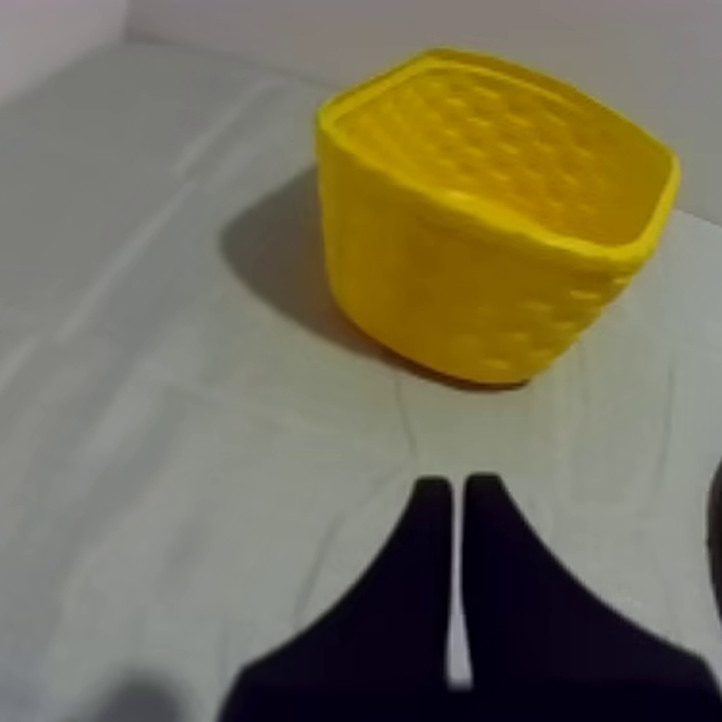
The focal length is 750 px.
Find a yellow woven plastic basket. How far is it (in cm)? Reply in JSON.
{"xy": [498, 187], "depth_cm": 55.8}
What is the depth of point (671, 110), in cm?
62.1
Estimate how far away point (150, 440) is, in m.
0.34
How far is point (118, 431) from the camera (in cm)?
33.7
